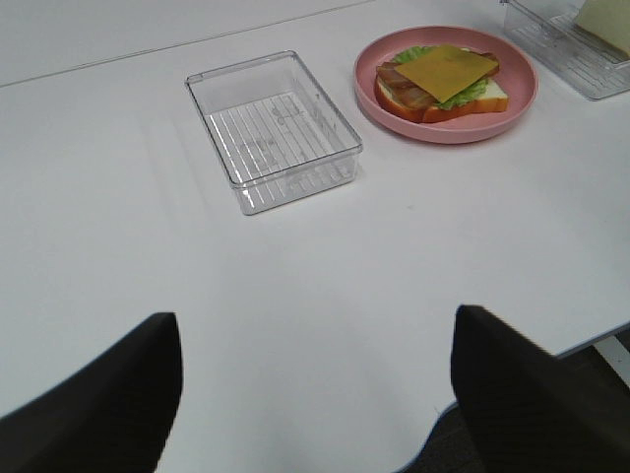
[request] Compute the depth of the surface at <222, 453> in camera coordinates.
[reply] 33.5 centimetres
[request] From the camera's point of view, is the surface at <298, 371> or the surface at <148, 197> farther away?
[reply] The surface at <148, 197>
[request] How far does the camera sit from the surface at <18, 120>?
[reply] 58.2 centimetres
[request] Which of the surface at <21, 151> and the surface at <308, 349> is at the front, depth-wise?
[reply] The surface at <308, 349>
